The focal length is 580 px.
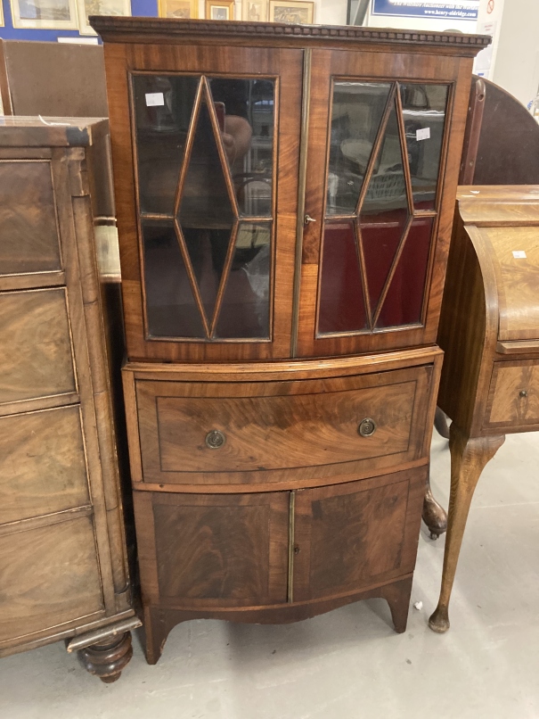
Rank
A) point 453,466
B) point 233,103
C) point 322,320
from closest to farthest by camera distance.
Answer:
point 233,103, point 322,320, point 453,466

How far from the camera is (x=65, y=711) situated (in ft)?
4.38

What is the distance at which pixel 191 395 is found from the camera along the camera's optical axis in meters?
1.19

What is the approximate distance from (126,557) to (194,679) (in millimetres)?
374

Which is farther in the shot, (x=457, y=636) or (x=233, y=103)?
(x=457, y=636)

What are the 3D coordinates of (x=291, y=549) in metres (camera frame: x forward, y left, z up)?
(1.35, -0.05, -0.44)

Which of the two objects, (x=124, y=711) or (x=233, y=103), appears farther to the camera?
(x=124, y=711)

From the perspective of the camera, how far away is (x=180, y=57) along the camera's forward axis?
97 cm

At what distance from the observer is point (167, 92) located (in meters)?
1.00

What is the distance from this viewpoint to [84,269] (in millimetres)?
1044

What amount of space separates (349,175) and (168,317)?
0.45m

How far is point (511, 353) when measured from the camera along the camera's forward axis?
1.26 m

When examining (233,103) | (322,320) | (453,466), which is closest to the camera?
(233,103)

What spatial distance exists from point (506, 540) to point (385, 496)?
2.59ft

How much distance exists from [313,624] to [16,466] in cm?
92

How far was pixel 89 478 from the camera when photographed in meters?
1.20

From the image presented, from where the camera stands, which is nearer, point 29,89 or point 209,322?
point 209,322

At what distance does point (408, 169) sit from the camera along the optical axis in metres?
1.14

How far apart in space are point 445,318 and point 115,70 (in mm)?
941

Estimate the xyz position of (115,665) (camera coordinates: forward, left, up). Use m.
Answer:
(1.37, 0.37, -0.73)

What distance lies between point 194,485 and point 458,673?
0.83 meters

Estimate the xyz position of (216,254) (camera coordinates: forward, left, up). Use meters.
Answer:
(1.12, 0.10, 0.20)

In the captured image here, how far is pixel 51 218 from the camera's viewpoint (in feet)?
3.25
